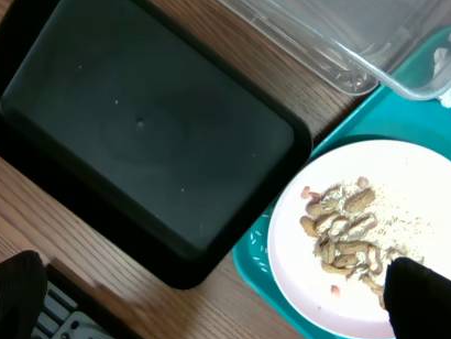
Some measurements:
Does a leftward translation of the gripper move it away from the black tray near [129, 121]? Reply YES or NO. NO
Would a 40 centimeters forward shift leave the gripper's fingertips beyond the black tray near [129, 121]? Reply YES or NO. YES
